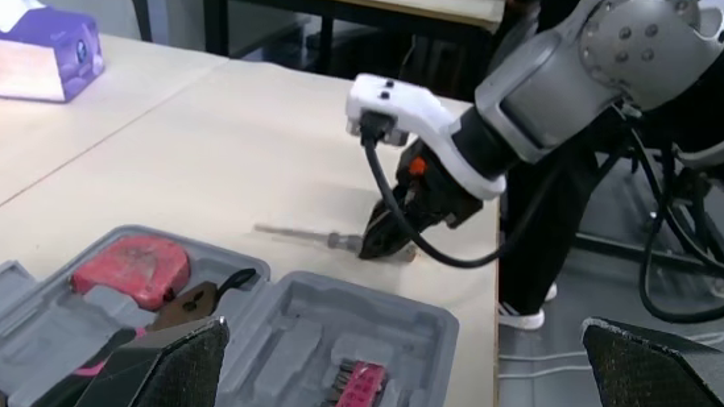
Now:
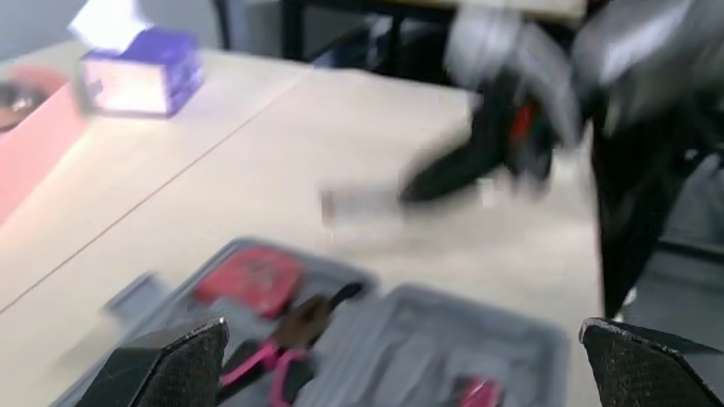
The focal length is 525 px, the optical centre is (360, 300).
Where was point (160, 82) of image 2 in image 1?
[52, 66]
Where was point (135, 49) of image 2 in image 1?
[21, 29]
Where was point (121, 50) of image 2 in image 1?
[6, 30]
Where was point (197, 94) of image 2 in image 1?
[96, 80]
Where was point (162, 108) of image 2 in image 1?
[56, 94]
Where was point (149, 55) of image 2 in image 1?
[38, 37]
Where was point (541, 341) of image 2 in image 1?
[431, 327]
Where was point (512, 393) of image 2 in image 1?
[396, 377]
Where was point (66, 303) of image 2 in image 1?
out of view
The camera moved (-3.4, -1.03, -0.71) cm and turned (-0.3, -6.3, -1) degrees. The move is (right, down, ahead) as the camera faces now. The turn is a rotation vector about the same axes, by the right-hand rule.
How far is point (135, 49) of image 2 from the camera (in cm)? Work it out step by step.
Match in image 1: (21, 29)
Lens distortion: small
With the camera's turn undone = (21, 29) rotated by (0.3, 6.3, 1) degrees = (101, 37)
Shift in x = 101 - 135 = -34 px
Pixels from centre = 101 - 360 = -259 px
Depth = (focal length * move right - pixels from centre * move ahead) / shift = (525 * (-3.4) - (-259) * (-0.71)) / (-34) = (-1785 - 183.89) / (-34) = -1968.89 / (-34) = 57.9 cm
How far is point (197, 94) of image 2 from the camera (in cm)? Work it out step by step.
Match in image 1: (96, 80)
Lens distortion: small
With the camera's turn undone = (96, 80) rotated by (0.3, 6.3, 1) degrees = (168, 83)
Shift in x = 168 - 197 = -29 px
Pixels from centre = 168 - 360 = -192 px
Depth = (focal length * move right - pixels from centre * move ahead) / shift = (525 * (-3.4) - (-192) * (-0.71)) / (-29) = (-1785 - 136.32) / (-29) = -1921.32 / (-29) = 66.3 cm
